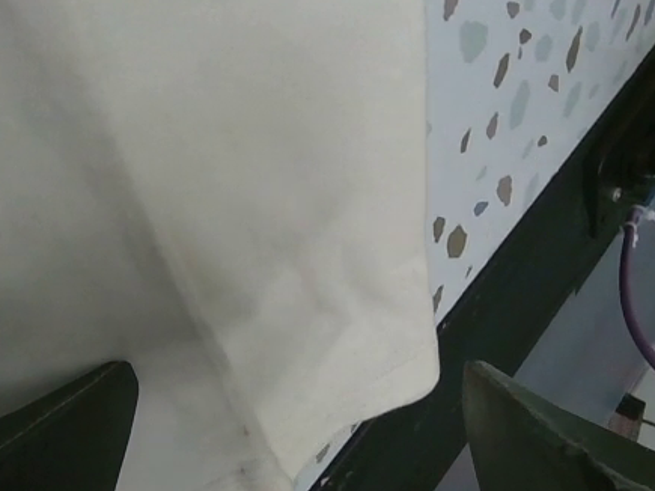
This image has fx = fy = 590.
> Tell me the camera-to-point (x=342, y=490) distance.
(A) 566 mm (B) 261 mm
B
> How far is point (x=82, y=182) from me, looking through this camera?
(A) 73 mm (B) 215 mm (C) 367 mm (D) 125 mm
D
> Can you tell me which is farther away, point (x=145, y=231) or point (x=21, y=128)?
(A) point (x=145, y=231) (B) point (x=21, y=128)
A
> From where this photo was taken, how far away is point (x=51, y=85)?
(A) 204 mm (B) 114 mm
B
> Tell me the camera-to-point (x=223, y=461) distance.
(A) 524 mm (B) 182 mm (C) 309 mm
B
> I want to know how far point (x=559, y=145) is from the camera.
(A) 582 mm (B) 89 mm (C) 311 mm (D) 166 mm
C
